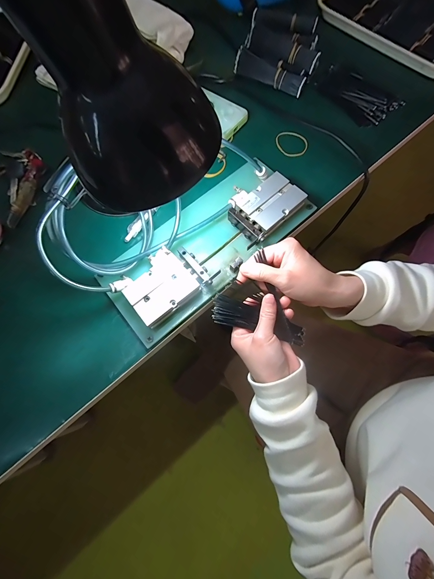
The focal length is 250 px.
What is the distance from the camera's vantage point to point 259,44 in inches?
15.91

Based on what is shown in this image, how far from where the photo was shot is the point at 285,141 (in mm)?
378

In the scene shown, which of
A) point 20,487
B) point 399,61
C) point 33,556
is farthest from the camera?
point 20,487

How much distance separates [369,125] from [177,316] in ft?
1.32

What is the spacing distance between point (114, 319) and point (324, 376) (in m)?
0.44

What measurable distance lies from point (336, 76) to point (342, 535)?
611 mm

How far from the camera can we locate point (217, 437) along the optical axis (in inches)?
37.18

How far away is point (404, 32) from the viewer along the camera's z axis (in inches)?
17.18

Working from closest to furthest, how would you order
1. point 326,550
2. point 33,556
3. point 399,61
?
point 326,550 → point 399,61 → point 33,556

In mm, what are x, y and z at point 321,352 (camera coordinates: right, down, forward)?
(227, 137, 536)

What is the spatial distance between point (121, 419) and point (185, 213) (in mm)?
790

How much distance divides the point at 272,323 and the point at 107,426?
0.80m

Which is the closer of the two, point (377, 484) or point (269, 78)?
point (377, 484)

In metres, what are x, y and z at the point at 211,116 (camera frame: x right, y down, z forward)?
(-0.004, -0.123, 0.175)

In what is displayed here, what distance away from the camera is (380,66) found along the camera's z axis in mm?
446

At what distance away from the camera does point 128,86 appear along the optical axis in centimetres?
14.1

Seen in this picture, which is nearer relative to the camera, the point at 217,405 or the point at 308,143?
the point at 308,143

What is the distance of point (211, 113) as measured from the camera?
0.17 metres

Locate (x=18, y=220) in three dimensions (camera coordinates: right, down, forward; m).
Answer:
(-0.279, -0.098, 0.348)

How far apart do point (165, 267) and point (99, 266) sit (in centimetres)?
7.8

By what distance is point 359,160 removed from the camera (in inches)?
13.70

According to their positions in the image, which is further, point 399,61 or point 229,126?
point 399,61

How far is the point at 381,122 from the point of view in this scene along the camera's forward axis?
0.38 meters
